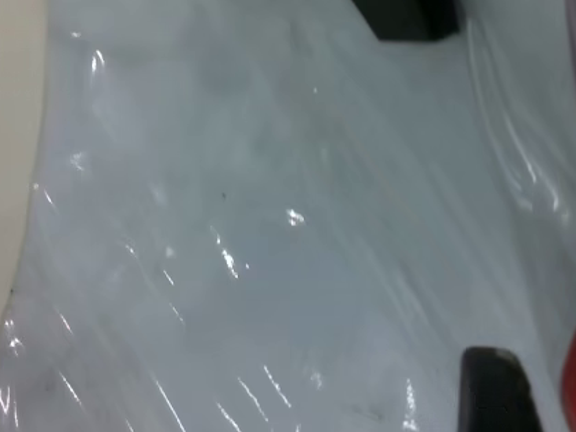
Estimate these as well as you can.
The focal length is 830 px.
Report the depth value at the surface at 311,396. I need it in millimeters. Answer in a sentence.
The surface at 311,396 has a depth from the camera of 264mm.
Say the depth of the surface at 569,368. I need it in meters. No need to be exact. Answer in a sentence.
The camera sees the surface at 569,368 at a depth of 0.24m.
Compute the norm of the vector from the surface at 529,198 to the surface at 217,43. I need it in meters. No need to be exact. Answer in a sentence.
The 3D distance between the surface at 529,198 and the surface at 217,43 comes to 0.12m.
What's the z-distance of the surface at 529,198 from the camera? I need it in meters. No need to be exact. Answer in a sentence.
The depth of the surface at 529,198 is 0.26m.
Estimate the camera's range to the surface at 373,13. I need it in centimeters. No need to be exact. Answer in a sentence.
The camera sees the surface at 373,13 at a depth of 28cm.
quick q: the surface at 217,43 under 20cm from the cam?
no
